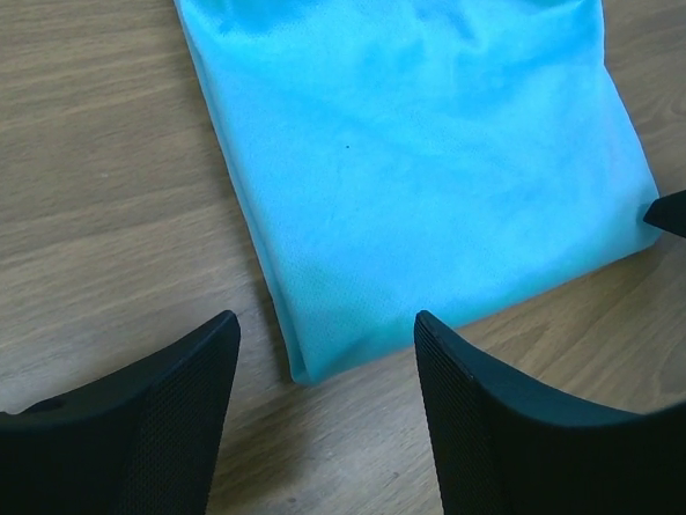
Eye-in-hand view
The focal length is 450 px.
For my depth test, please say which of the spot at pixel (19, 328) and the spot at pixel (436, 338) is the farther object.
the spot at pixel (19, 328)
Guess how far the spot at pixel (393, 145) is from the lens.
198 mm
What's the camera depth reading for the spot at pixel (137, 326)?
160 mm
